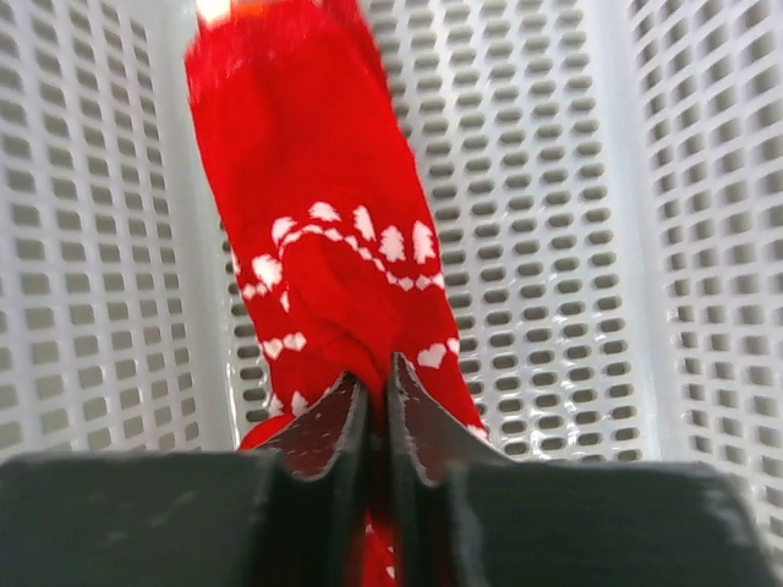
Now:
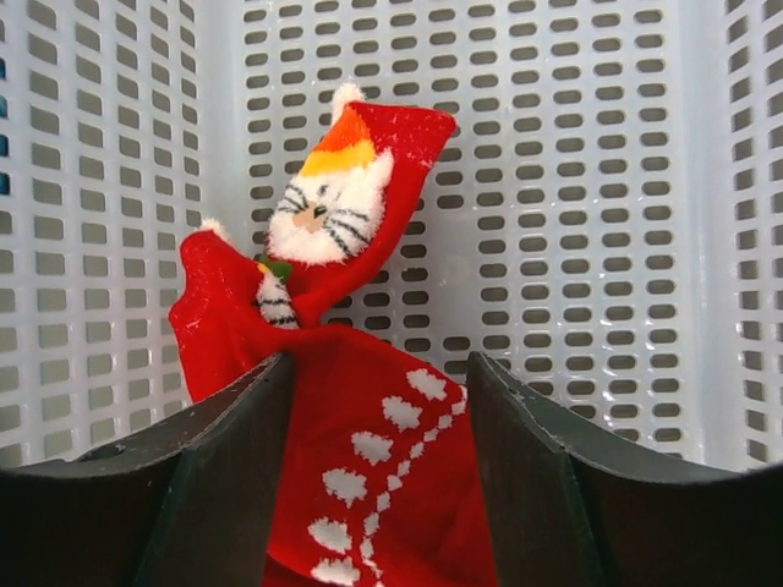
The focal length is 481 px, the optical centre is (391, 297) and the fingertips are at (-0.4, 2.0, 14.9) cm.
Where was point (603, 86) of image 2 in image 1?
[537, 86]
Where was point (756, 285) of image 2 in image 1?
[685, 274]
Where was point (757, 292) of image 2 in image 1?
[687, 280]
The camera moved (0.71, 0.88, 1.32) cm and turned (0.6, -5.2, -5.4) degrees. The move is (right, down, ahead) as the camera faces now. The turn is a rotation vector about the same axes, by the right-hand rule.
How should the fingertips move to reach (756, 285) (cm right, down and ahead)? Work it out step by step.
In image 1: (685, 274)
Lens distortion: small
Without the rotation = (685, 274) rotated by (-0.6, 5.2, 5.4) degrees = (749, 309)
Disparity in y = 309 - 285 = 24 px
Pixels from centre = 309 - 297 = 12 px
Depth = (focal length * move down - pixels from centre * move ahead) / disparity = (481 * 0.88 - 12 * 1.32) / 24 = (423.28 - 15.84) / 24 = 407.44 / 24 = 17.0 cm
Right of the camera ≈ 13.1 cm
Down from the camera ≈ -0.4 cm
From the fingertips = (right, down, depth) - fingertips = (13.1, -0.4, 17.0) - (-0.4, 2.0, 14.9) = (13.5, -2.4, 2.1) cm
Between the fingers? no
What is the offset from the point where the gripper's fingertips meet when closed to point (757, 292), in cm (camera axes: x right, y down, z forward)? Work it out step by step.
In image 1: (687, 280)
Lens distortion: small
Without the rotation = (687, 280) rotated by (-0.6, 5.2, 5.4) degrees = (751, 316)
Disparity in y = 316 - 292 = 24 px
Pixels from centre = 316 - 297 = 19 px
Depth = (focal length * move down - pixels from centre * move ahead) / disparity = (481 * 0.88 - 19 * 1.32) / 24 = (423.28 - 25.08) / 24 = 398.2 / 24 = 16.6 cm
Right of the camera ≈ 12.8 cm
Down from the camera ≈ -0.2 cm
From the fingertips = (right, down, depth) - fingertips = (12.8, -0.2, 16.6) - (-0.4, 2.0, 14.9) = (13.2, -2.2, 1.7) cm
Between the fingers? no
